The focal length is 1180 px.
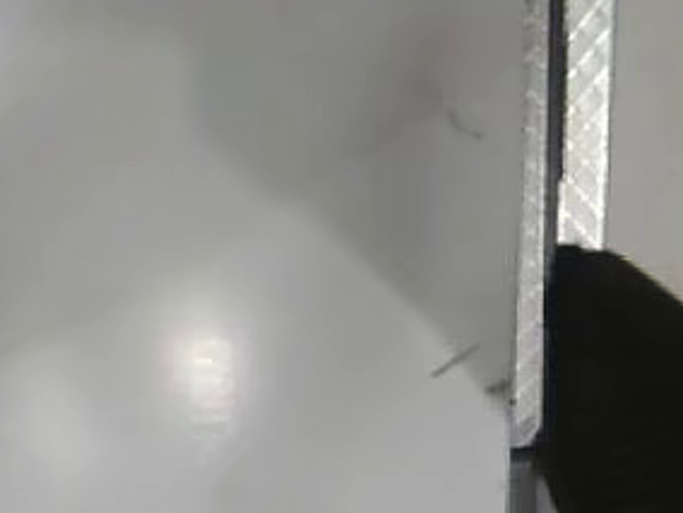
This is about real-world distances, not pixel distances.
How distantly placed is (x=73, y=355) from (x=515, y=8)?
60mm

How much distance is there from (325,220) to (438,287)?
1.4 centimetres

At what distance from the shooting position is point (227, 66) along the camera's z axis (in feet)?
0.37

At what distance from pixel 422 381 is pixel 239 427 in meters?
0.02

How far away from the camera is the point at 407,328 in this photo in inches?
4.99

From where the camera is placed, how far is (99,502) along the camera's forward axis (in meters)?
0.14

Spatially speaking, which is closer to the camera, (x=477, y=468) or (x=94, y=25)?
(x=94, y=25)

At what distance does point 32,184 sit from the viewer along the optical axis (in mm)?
118

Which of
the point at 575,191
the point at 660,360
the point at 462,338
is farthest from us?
the point at 575,191

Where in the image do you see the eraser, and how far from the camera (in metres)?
(212,203), 0.120 metres

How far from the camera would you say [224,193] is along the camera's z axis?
0.391 feet

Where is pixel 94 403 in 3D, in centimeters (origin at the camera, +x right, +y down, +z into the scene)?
(-2.8, 1.6, 13.3)

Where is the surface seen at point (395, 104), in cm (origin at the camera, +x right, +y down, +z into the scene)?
(0.5, -1.5, 11.4)

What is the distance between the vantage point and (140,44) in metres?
0.11

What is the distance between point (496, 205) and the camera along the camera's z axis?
0.12 meters

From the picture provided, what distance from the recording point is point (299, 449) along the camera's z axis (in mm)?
136

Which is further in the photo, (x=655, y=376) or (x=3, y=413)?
(x=3, y=413)
